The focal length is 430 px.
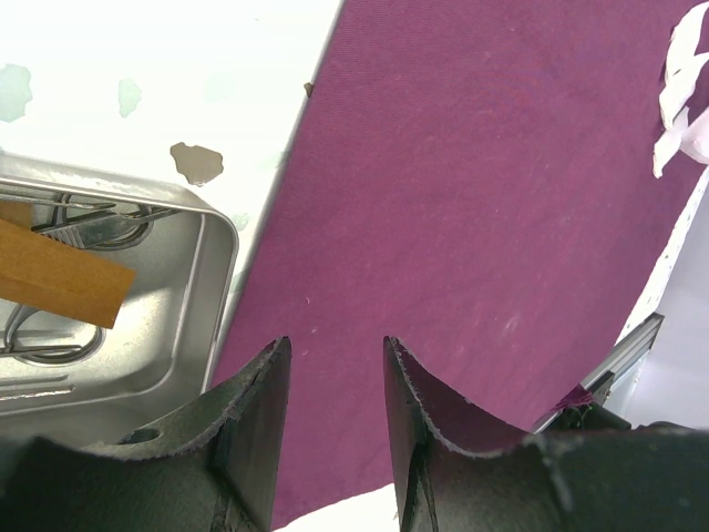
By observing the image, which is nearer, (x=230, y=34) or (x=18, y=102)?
(x=18, y=102)

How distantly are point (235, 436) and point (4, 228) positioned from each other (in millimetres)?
99

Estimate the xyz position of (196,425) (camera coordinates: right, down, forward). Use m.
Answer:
(-0.030, 0.028, 0.077)

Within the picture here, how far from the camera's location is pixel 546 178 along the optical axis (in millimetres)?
313

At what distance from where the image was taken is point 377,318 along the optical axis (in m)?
0.249

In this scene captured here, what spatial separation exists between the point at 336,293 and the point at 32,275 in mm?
127

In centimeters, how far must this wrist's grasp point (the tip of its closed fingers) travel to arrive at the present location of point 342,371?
10.6

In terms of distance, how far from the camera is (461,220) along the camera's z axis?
265mm

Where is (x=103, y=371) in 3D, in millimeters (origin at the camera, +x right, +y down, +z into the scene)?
(-97, 38, 161)

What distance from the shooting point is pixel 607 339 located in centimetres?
59.1

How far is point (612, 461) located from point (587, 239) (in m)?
0.426

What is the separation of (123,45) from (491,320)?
0.298 metres

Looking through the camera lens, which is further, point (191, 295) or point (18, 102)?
point (191, 295)

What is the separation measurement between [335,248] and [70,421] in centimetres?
12.6

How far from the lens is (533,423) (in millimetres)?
526

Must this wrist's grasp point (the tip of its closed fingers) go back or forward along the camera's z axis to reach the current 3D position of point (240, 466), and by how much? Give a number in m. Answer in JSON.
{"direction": "back", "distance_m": 0.070}

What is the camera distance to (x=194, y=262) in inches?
6.56

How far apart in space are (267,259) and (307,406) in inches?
3.82

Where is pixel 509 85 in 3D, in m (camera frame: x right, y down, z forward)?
(0.084, -0.105, 0.245)

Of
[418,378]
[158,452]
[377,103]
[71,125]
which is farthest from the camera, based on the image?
[377,103]

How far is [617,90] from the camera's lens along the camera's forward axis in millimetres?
333

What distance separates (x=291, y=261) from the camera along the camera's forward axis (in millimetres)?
195

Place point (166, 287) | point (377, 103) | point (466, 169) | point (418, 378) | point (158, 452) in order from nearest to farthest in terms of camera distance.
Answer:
point (158, 452), point (418, 378), point (166, 287), point (377, 103), point (466, 169)

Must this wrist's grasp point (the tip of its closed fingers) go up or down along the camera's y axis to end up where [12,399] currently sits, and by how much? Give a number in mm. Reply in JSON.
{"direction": "down", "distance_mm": 19}

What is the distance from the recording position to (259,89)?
0.517 ft

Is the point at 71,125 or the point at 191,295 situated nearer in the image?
the point at 71,125

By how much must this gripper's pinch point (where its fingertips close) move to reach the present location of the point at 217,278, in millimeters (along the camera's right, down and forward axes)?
(-45, -21, 10)
